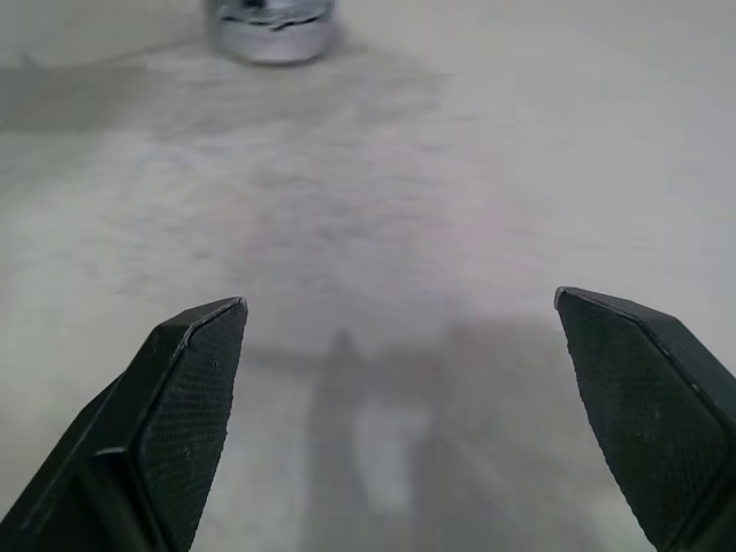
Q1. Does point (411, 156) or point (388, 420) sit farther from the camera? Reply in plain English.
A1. As for point (411, 156) and point (388, 420), the farther away is point (411, 156).

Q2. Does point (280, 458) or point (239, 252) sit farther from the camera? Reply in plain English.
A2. As for point (280, 458) and point (239, 252), the farther away is point (239, 252).

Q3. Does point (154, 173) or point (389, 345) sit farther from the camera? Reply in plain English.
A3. As for point (154, 173) and point (389, 345), the farther away is point (154, 173).

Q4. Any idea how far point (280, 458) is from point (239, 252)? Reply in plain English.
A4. In the real scene, point (280, 458) and point (239, 252) are separated by 88 millimetres, point to point.

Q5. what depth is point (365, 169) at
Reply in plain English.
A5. Judging by eye, point (365, 169) is 230 millimetres from the camera.

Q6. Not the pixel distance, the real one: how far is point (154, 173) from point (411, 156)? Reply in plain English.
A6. The distance from point (154, 173) to point (411, 156) is 130 millimetres.

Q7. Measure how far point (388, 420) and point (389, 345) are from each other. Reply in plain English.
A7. The distance separating point (388, 420) and point (389, 345) is roughly 28 millimetres.

